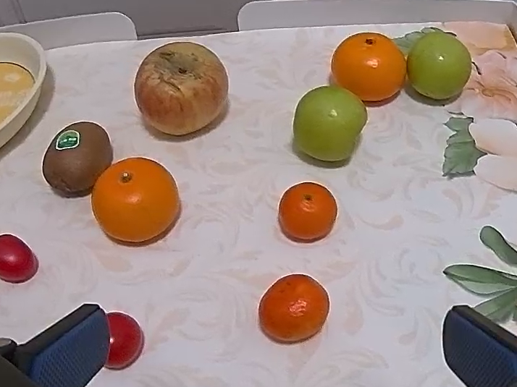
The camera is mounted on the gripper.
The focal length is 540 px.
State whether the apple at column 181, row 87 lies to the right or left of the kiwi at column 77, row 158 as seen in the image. Right.
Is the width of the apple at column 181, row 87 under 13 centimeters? Yes.
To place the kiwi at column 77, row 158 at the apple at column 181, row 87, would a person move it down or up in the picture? Up.
